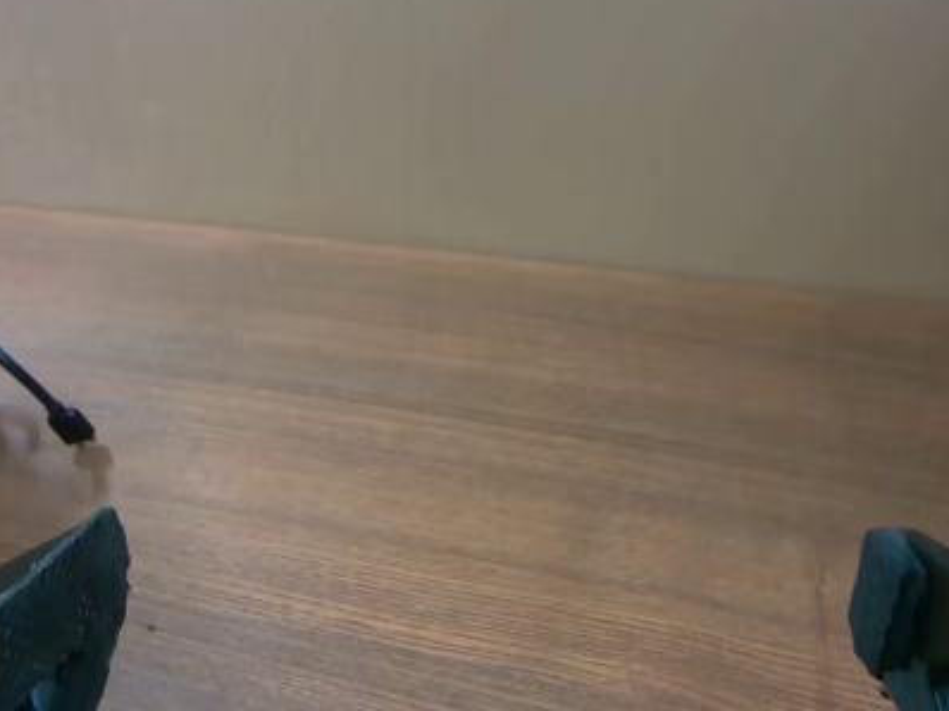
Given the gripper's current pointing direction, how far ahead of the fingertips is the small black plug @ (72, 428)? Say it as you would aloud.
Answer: ten inches
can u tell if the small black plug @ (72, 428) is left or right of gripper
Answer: left
